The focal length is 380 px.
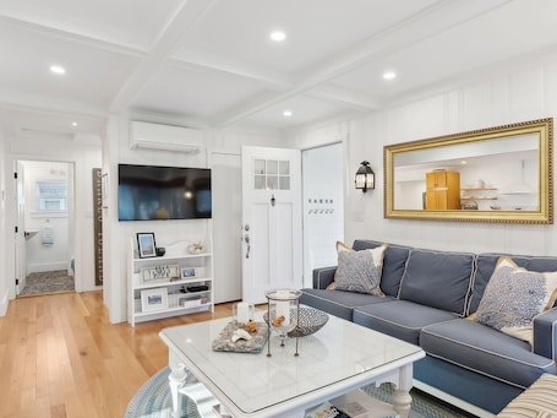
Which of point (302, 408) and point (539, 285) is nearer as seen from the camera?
point (302, 408)

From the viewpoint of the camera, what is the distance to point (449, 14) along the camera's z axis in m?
2.11

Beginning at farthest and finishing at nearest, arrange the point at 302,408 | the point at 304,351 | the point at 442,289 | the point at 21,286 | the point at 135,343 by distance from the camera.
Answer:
the point at 21,286, the point at 135,343, the point at 442,289, the point at 304,351, the point at 302,408

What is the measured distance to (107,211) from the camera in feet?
14.8

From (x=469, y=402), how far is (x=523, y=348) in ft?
1.45

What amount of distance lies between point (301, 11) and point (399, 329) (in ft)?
6.97

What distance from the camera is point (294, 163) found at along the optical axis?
499 cm

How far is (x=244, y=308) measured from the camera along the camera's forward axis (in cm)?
231

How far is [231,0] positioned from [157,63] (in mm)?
916

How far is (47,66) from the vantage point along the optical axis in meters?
2.99

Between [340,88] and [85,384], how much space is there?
10.6ft

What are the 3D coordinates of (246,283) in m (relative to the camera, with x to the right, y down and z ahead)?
(-0.39, 0.92, 4.65)

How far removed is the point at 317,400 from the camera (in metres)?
1.59

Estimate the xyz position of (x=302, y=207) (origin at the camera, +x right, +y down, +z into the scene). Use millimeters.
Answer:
(343, -19, 5202)

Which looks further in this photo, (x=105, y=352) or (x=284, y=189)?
(x=284, y=189)

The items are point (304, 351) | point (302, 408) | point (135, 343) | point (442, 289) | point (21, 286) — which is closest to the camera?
point (302, 408)

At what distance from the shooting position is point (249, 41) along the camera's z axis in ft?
8.44

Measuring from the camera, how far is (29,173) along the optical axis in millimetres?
7744

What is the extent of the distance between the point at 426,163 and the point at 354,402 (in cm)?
235

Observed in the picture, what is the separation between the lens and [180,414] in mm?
2266

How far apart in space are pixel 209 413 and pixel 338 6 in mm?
2364

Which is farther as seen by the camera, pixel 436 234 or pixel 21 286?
pixel 21 286

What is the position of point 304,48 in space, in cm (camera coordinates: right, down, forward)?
(19, -115, 269)
